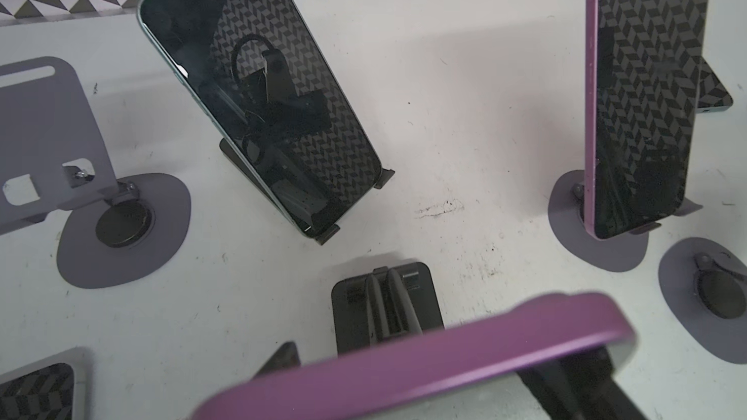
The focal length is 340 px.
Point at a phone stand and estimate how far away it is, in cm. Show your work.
Pixel: (15, 110)
Opposite edges: (41, 57), (100, 287)
Size in the image = sqrt((100 - 41)**2 + (287 - 57)**2) = 237 px
True size ~ 14.1 cm
Distance = focal length * true size / size in the image = 340 * 14.1 / 237 = 20.2 cm
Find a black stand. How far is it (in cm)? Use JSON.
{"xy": [617, 254], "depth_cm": 27.5}
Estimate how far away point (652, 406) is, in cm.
22.4
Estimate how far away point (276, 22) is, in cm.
19.1
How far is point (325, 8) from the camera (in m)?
0.399
